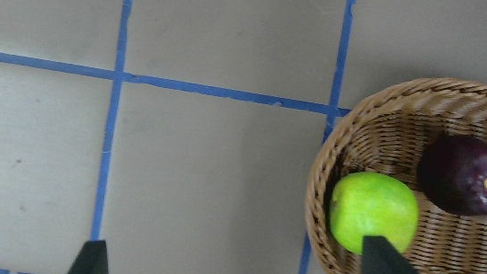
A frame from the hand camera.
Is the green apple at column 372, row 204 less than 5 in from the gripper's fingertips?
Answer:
no
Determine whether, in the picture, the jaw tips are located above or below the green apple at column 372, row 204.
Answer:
below
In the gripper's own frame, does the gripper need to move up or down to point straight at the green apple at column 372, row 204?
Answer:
down
